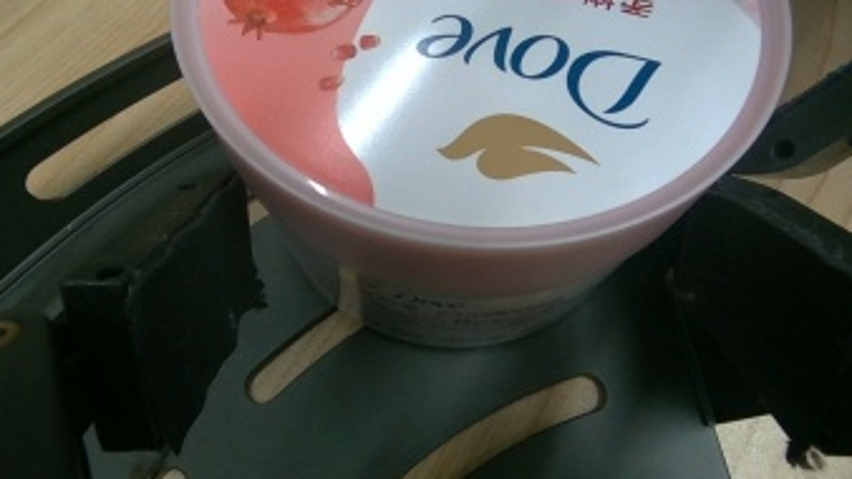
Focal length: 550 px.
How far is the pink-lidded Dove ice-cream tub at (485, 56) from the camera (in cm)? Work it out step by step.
Real span ≈ 8.0 cm
Edges: (205, 112), (770, 112)
Apparent span = 770 - 205 = 565 px
Distance = focal length · real span / apparent span = 550 · 8.0 / 565 = 7.8 cm
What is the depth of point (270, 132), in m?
0.074
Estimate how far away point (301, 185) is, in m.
0.066
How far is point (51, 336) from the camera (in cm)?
6.1
